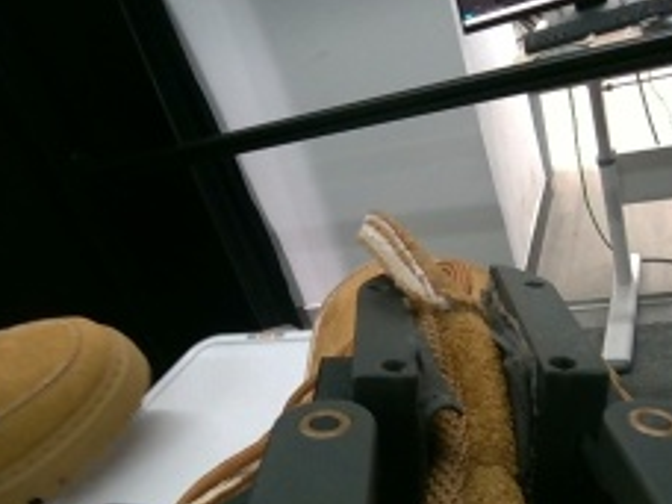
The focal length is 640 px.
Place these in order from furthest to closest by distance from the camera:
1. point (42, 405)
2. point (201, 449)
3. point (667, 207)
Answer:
point (667, 207) > point (201, 449) > point (42, 405)

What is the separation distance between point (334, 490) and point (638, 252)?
2013mm

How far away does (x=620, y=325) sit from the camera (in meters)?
1.542

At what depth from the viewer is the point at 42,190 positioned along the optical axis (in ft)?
4.868

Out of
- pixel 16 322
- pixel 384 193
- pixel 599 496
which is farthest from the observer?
pixel 384 193

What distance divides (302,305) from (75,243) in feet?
2.616

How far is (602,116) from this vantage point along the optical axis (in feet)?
4.928

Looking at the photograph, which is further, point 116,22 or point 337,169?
point 337,169

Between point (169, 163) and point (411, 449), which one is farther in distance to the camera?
point (169, 163)

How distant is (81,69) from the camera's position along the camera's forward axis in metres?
1.399

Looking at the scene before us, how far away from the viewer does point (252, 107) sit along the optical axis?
184.5 centimetres

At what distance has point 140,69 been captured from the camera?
53.20 inches

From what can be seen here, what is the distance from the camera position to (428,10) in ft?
5.012

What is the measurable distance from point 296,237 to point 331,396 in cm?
192.6

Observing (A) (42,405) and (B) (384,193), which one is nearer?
(A) (42,405)

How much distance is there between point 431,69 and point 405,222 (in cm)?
44.0

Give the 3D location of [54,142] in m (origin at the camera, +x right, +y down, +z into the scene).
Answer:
(-0.608, -0.235, 1.469)

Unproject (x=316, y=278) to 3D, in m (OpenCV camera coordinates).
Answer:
(-0.055, 0.087, 2.060)

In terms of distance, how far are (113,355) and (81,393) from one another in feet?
0.104

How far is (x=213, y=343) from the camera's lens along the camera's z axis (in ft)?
1.692

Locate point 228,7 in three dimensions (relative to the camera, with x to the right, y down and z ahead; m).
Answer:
(-0.272, -0.630, 1.716)

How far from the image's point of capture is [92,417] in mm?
376

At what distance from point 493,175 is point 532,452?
165.1cm
